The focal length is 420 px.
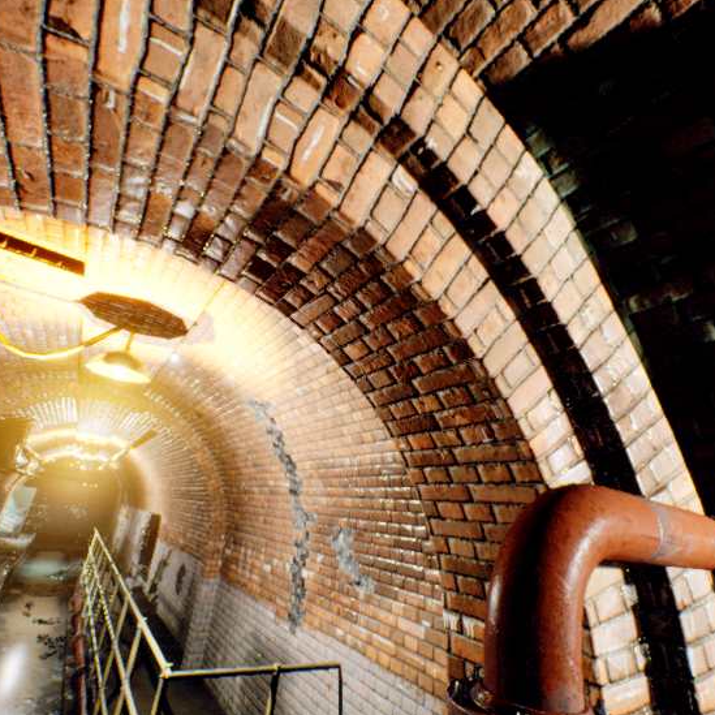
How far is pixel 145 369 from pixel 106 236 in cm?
128

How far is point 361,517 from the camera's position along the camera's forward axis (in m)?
3.61

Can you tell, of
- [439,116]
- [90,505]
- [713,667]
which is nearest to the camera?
[439,116]

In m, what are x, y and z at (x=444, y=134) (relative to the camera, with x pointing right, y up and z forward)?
(0.27, 0.69, 1.31)

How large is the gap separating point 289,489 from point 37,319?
3.02m

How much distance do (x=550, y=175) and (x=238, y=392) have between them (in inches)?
152

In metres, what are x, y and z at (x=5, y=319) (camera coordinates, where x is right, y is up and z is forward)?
(-3.18, 0.33, 3.80)

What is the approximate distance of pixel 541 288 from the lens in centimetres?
142

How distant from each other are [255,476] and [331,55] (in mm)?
5231

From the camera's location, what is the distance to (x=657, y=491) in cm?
149

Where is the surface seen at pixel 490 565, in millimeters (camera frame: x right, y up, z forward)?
(539, -846, 1665)

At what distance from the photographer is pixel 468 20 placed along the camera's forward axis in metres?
1.39

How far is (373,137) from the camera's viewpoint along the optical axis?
1299mm

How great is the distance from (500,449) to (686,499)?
769 mm

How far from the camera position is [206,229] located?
1431 millimetres

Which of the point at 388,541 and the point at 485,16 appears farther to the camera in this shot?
the point at 388,541

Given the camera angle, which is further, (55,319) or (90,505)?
(90,505)

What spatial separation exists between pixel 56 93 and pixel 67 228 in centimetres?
199

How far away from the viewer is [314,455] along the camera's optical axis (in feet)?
13.5

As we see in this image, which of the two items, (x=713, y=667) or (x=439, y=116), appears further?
(x=713, y=667)

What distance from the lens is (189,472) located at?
28.2 ft

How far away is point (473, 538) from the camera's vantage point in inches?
67.8

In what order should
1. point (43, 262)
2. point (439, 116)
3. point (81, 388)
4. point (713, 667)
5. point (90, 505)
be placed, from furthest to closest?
point (90, 505) → point (81, 388) → point (43, 262) → point (713, 667) → point (439, 116)
